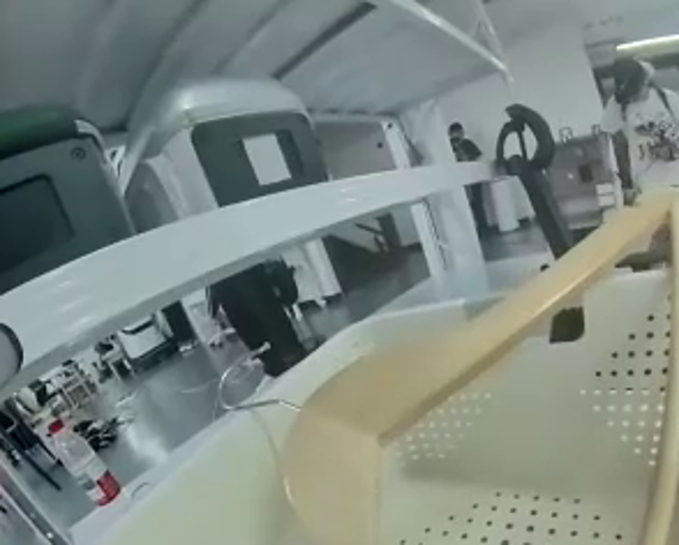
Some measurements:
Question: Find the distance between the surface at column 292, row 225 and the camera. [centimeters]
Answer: Roughly 37.5 centimeters from the viewpoint.

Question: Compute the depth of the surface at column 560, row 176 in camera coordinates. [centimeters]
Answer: Around 421.3 centimeters.

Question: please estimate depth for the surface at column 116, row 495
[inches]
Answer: Roughly 20.7 inches.

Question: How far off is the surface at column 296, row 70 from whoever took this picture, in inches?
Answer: 37.1 inches.

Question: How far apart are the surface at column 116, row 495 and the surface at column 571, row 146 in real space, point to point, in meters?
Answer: ~5.273 meters

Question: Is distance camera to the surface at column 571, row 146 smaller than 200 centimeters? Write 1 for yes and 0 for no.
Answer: 0

